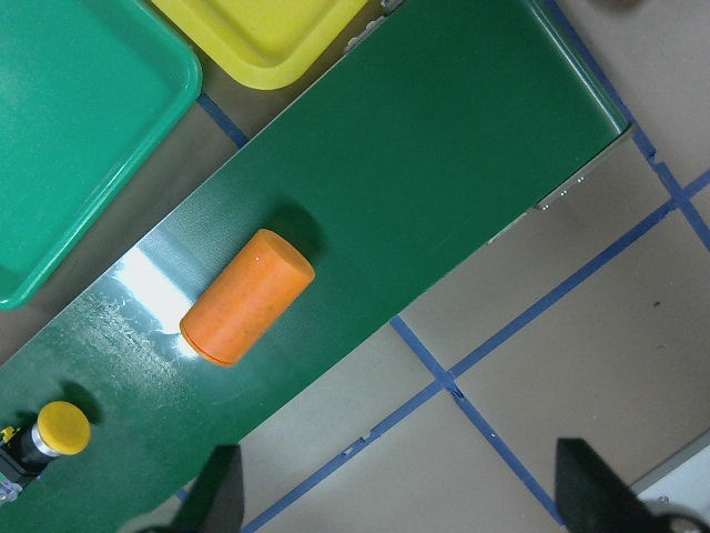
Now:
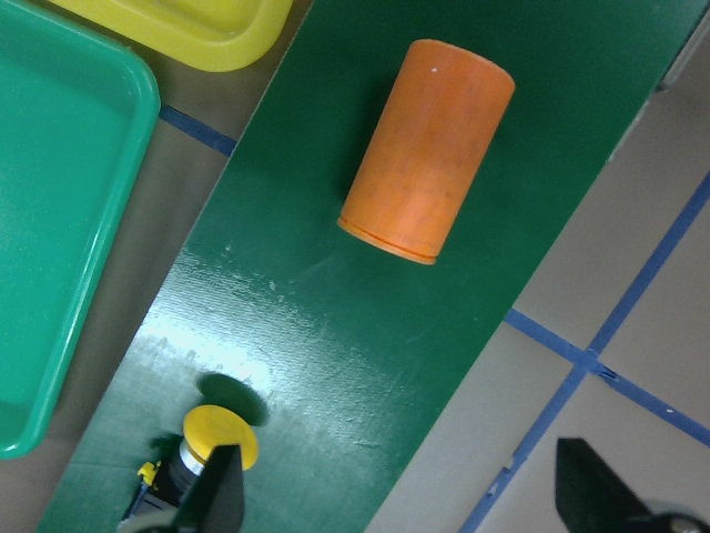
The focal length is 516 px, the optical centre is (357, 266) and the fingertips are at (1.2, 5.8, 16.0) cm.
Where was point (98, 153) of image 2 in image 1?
[142, 110]
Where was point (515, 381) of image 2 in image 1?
[389, 377]
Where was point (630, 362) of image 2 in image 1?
[477, 389]
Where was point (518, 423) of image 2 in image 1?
[381, 408]
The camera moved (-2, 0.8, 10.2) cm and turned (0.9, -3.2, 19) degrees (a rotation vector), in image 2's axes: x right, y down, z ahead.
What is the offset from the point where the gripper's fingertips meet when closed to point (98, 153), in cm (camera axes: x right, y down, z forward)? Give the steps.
In image 1: (142, 110)
Lens distortion: small
With the camera's turn undone = (142, 110) rotated by (-0.9, 3.2, -19) degrees = (139, 194)
Disparity in x = 139 − 98 = 41 px
Pixels from centre = 139 − 357 = -218 px
Depth = (focal length × move right − pixels from centre × move ahead) / disparity = (516 × (-2) − (-218) × 10.2) / 41 = (-1032 − (-2223.6)) / 41 = 1191.6 / 41 = 29.1 cm
Right of the camera = (x − centre x) × depth / focal length = (98 − 357) × 29.1 / 516 = -14.6 cm
Down from the camera = (y − centre y) × depth / focal length = (153 − 266) × 29.1 / 516 = -6.4 cm
Offset = (right, down, depth) − fingertips = (-14.6, -6.4, 29.1) − (1.2, 5.8, 16.0) = (-15.8, -12.2, 13.1) cm
Between the fingers? no
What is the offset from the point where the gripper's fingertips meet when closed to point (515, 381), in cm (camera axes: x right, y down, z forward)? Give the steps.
In image 1: (389, 377)
Lens distortion: small
With the camera's turn undone = (389, 377) rotated by (-0.9, 3.2, -19) degrees = (454, 365)
Disparity in x = 454 − 515 = -61 px
Pixels from centre = 454 − 357 = 97 px
Depth = (focal length × move right − pixels from centre × move ahead) / disparity = (516 × (-2) − 97 × 10.2) / (-61) = (-1032 − 989.4) / (-61) = -2021.4 / (-61) = 33.1 cm
Right of the camera = (x − centre x) × depth / focal length = (515 − 357) × 33.1 / 516 = 10.1 cm
Down from the camera = (y − centre y) × depth / focal length = (381 − 266) × 33.1 / 516 = 7.4 cm
Offset = (right, down, depth) − fingertips = (10.1, 7.4, 33.1) − (1.2, 5.8, 16.0) = (8.9, 1.6, 17.1) cm
Between the fingers? no
